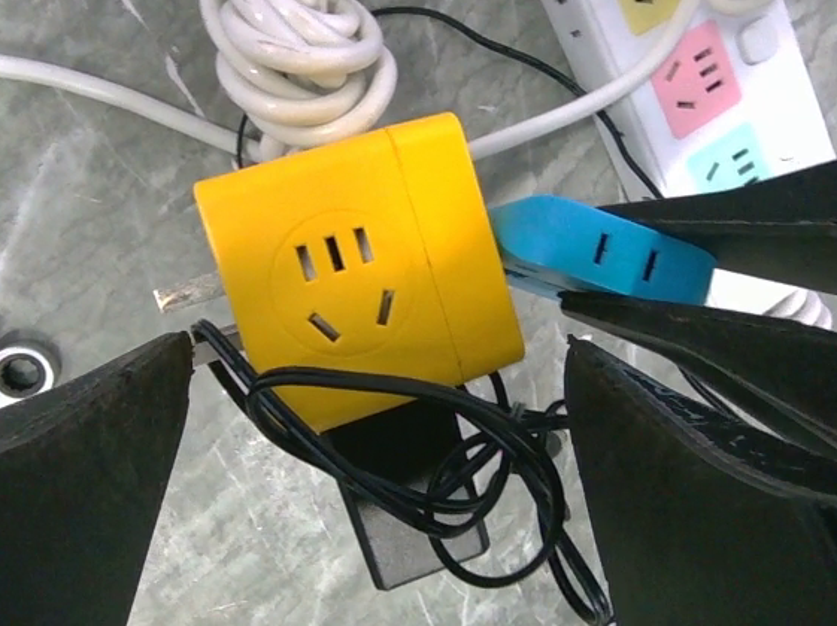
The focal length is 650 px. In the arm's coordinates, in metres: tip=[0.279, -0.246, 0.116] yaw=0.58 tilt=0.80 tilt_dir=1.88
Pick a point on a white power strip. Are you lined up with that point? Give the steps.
White power strip: at (722, 127)
Going straight down, the gripper lands at: (376, 347)
Error right in the image ≈ 0.151 m
Error up in the image ≈ 0.063 m
Image right, in the arm's axes = (cos(yaw), sin(yaw)) = (cos(0.58), sin(0.58)) = (0.836, 0.548)
Image up, in the arm's axes = (-sin(yaw), cos(yaw)) = (-0.548, 0.836)
Move = error right · image right + error up · image up = 0.151 · (0.836, 0.548) + 0.063 · (-0.548, 0.836) = (0.092, 0.135) m
New position = tip + move = (0.279, -0.246) + (0.092, 0.135) = (0.371, -0.111) m
Distance to move = √(0.092² + 0.135²) = 0.163 m
Lined up (within 0.02 m)? 0.163 ≥ 0.02, so no
